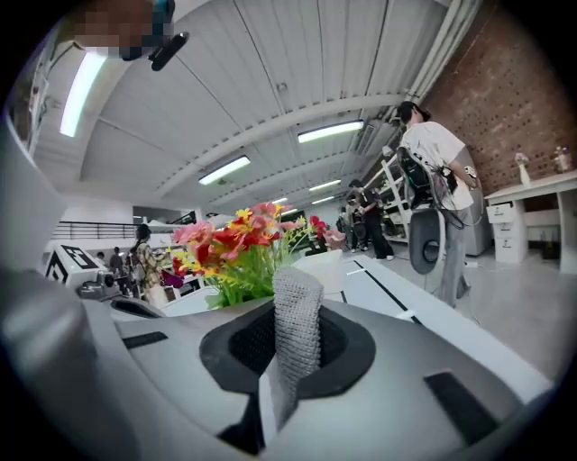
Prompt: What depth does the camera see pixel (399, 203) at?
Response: Around 250.7 centimetres.

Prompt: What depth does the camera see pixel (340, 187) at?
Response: Around 508.7 centimetres.

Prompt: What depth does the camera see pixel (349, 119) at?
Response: Around 227.8 centimetres.

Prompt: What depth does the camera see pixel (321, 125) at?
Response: Around 240.1 centimetres.

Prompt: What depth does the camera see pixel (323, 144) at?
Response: Around 311.4 centimetres.

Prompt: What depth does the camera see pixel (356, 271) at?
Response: Around 34.6 centimetres.

